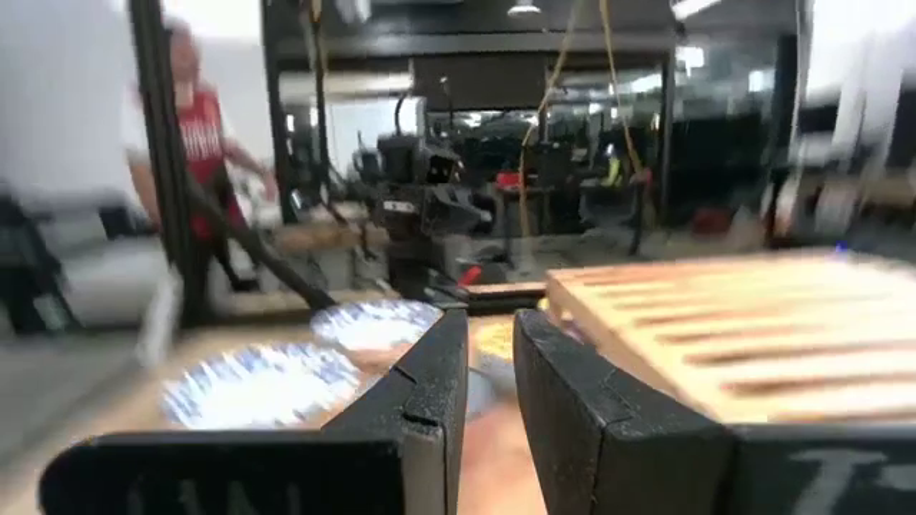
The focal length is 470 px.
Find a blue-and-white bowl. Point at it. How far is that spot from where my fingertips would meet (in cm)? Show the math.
Where the fingertips would meet: at (498, 337), depth ≈ 10.9 cm
Blue-and-white bowl: at (259, 388), depth ≈ 53.7 cm
Ahead = object depth - fingertip depth = 53.7 - 10.9 = 42.8 cm
Right of the fingertips ≈ -23.4 cm
Down from the fingertips ≈ 13.2 cm
Total distance = sqrt(ahead^2 + right^2 + down^2) = sqrt(42.8^2 + (-23.4)^2 + 13.2^2) = 50.5 cm
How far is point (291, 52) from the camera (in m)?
4.455
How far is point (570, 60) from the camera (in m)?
4.682
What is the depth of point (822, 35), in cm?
363.3
